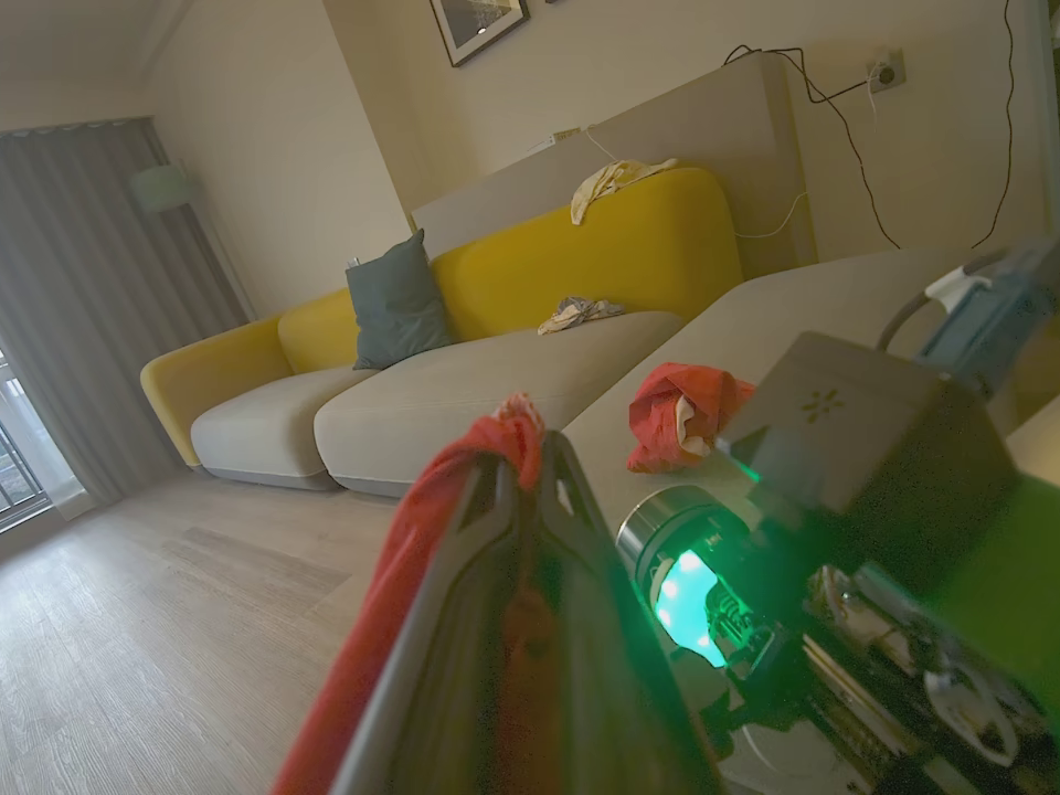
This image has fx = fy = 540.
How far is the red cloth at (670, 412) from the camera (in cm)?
55.8
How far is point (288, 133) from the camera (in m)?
2.578
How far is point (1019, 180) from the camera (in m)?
1.314
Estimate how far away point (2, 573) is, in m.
2.362
